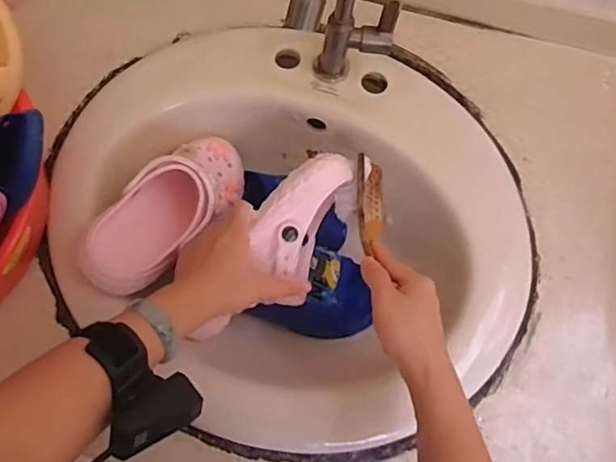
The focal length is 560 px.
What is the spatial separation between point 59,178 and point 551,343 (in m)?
0.523

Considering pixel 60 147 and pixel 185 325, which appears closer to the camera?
pixel 185 325

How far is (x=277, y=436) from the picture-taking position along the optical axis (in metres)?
0.541

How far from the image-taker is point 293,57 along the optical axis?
2.113ft

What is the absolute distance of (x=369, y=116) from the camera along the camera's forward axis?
637mm

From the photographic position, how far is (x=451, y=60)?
0.671 metres

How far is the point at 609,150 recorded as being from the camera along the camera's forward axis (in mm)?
638

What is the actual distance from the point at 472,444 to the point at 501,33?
1.594 ft

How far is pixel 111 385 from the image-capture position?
0.406 meters

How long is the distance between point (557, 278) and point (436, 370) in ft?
0.728

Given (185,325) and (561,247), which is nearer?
(185,325)

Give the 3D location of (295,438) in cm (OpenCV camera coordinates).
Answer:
(-1.5, 18.6, 54.1)

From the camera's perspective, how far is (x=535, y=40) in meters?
0.690

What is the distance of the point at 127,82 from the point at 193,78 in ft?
0.255

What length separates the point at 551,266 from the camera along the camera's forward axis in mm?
606

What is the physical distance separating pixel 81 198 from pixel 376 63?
0.366m

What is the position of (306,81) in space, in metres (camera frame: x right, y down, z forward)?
(-0.003, -0.174, 0.636)

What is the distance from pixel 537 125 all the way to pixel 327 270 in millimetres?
281

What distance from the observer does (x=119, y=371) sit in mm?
408

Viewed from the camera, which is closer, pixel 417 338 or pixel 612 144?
pixel 417 338

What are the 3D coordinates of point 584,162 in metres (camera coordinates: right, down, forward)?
(0.287, -0.076, 0.633)
